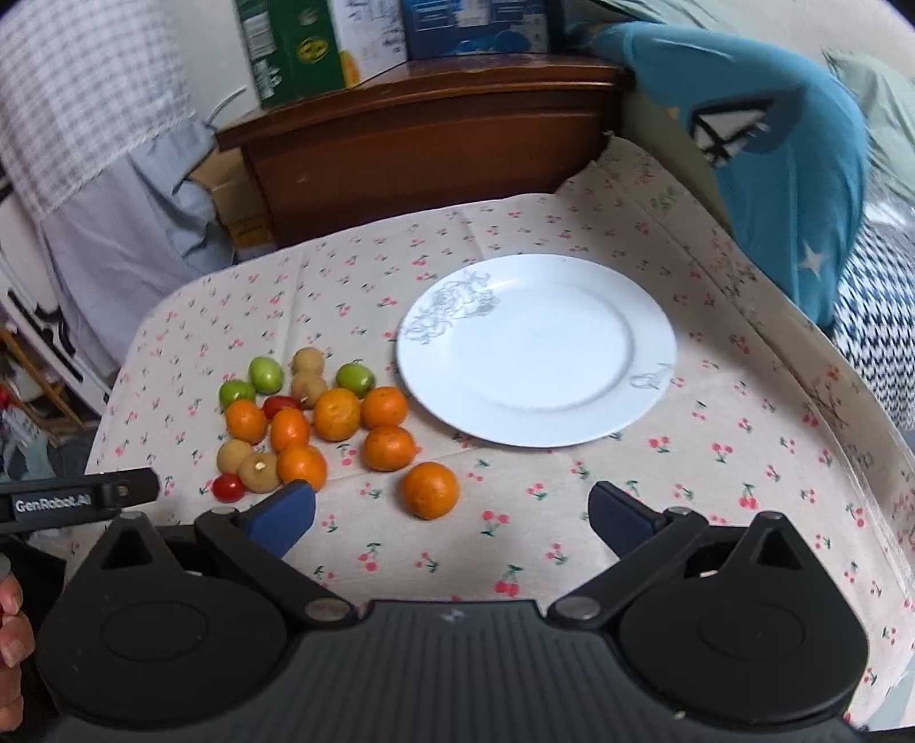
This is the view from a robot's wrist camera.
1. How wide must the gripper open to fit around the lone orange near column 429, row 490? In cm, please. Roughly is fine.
Around 3 cm
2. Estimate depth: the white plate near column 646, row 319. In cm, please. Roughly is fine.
Around 30 cm
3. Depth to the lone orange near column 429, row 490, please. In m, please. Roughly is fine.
Around 0.22 m
